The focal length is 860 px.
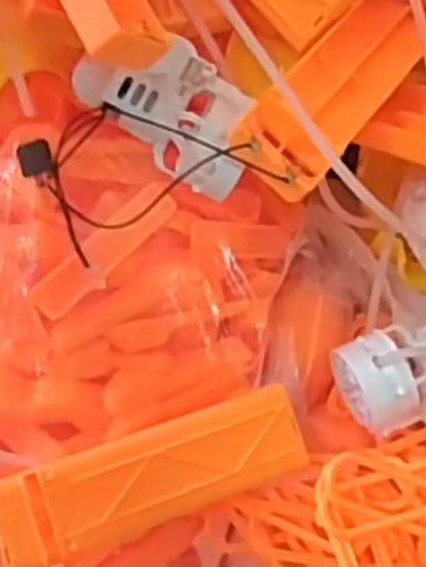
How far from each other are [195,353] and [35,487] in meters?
0.079

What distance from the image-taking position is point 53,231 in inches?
12.46

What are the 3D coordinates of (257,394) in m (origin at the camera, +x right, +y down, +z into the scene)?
(0.016, 0.040, 0.315)

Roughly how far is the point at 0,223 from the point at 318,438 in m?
0.153

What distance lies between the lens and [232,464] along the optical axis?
1.005 feet

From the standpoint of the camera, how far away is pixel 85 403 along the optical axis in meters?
0.323

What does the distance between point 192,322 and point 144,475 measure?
2.43 inches

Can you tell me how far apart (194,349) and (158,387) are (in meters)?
0.020

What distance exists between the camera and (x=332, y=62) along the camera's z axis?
31.6cm

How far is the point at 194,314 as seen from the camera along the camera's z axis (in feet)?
1.083

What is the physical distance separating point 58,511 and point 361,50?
19.6 centimetres

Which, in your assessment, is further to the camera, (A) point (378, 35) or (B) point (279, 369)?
(B) point (279, 369)

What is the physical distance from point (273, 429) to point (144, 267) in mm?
78

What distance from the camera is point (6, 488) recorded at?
0.945ft

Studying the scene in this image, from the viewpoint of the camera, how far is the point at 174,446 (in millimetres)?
302

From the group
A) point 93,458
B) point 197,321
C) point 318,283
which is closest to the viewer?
point 93,458

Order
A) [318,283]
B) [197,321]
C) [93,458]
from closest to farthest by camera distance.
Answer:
[93,458] < [197,321] < [318,283]

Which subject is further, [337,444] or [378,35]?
[337,444]

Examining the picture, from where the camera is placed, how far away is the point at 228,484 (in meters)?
0.308

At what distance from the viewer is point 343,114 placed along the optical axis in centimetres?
30.9

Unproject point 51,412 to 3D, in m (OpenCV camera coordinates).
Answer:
(-0.059, 0.047, 0.322)

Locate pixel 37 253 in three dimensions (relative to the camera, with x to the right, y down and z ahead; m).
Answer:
(-0.064, -0.011, 0.317)

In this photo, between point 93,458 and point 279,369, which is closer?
point 93,458
